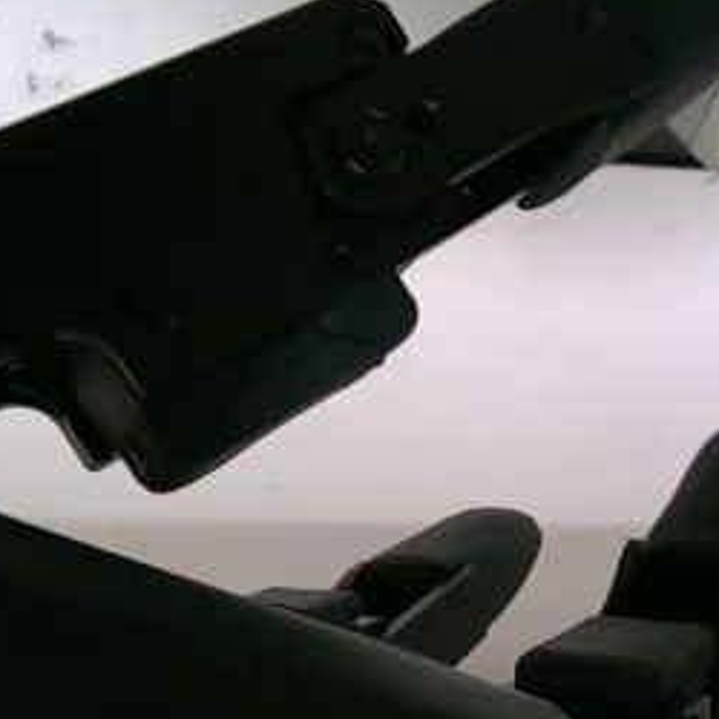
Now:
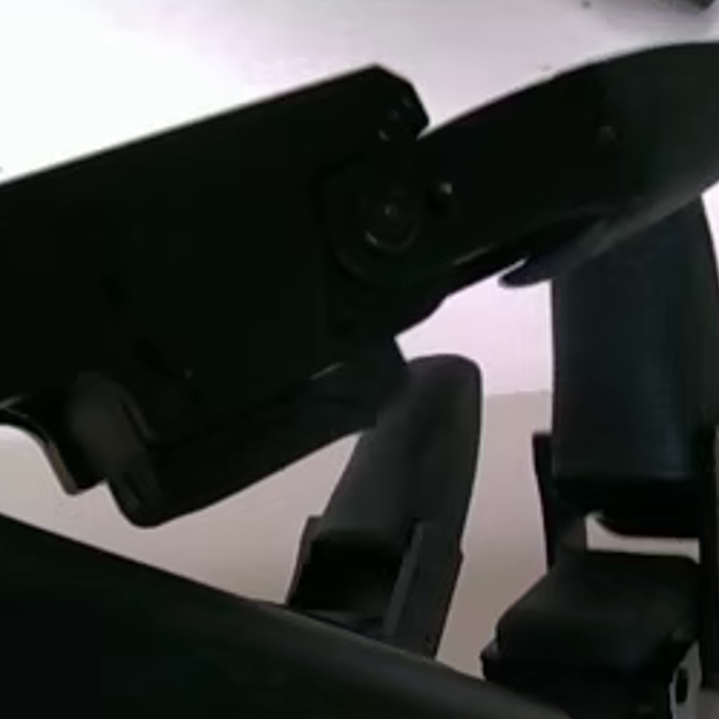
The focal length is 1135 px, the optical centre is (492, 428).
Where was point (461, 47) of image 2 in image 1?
[585, 205]
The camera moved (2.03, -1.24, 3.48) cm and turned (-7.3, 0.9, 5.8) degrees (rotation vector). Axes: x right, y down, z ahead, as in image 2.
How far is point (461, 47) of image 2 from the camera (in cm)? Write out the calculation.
In image 1: (585, 205)
Lens distortion: small
With the camera's turn undone = (585, 205) rotated by (7.3, -0.9, -5.8) degrees = (539, 43)
Shift in x = 539 - 461 = 78 px
Pixels from centre = 539 - 492 = 47 px
Depth = (focal length × move right - pixels from centre × move ahead) / shift = (1135 × 2.03 - 47 × 3.48) / 78 = (2304.05 - 163.56) / 78 = 2140.49 / 78 = 27.4 cm
